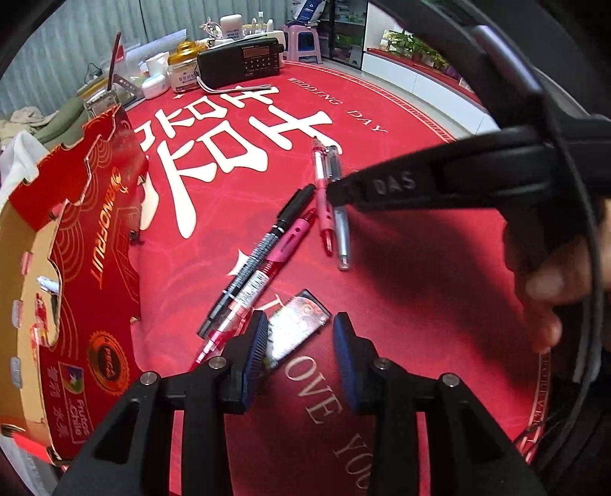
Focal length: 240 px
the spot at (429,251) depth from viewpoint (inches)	6.4
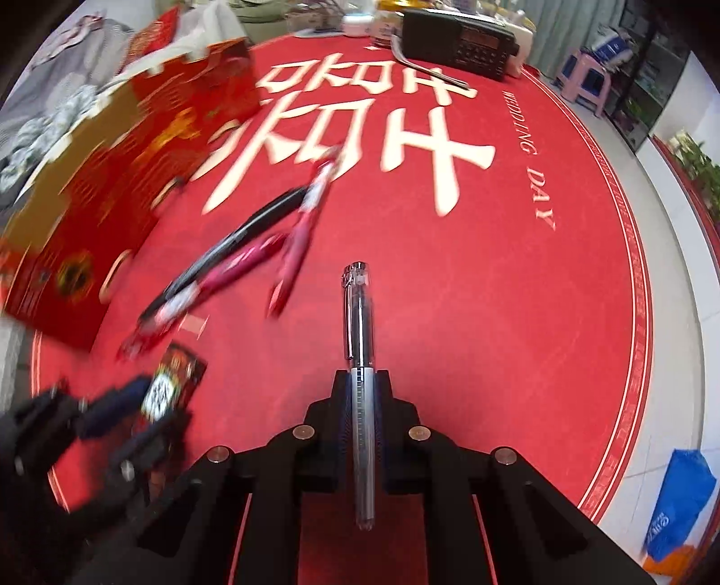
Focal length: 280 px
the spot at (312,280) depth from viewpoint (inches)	5.9
